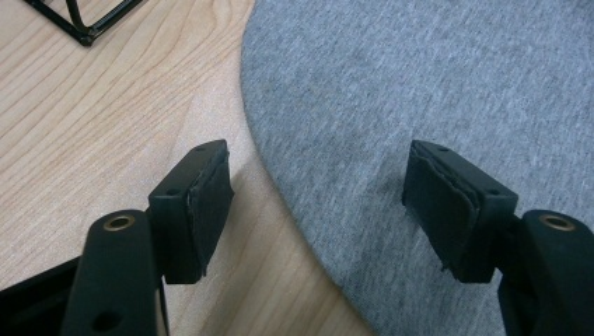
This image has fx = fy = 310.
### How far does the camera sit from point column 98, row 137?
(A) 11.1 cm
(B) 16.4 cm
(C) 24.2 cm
A

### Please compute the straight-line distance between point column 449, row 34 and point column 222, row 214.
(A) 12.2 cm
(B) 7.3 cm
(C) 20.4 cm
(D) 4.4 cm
A

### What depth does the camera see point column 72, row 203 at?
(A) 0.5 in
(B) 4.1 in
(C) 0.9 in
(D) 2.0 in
B

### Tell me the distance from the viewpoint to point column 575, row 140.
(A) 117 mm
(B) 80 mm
A

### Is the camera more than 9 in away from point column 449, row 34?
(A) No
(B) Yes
A

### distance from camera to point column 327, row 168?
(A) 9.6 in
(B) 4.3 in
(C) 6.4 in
B

